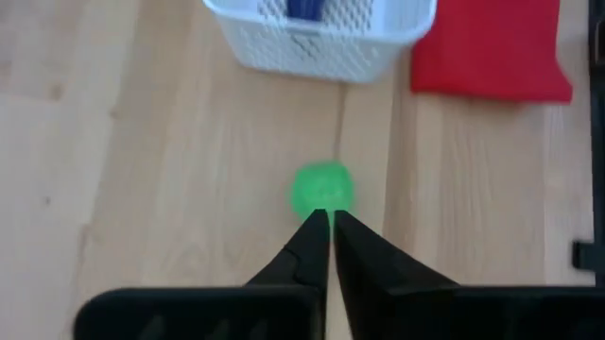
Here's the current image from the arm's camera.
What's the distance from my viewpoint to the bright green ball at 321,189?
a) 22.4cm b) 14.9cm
a) 22.4cm
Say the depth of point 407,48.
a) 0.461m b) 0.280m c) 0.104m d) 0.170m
b) 0.280m
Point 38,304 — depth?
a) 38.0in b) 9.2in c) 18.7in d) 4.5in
b) 9.2in
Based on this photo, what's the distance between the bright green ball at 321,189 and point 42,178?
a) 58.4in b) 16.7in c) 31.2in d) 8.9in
d) 8.9in
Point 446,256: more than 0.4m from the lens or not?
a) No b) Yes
a) No
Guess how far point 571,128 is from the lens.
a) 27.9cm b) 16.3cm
a) 27.9cm
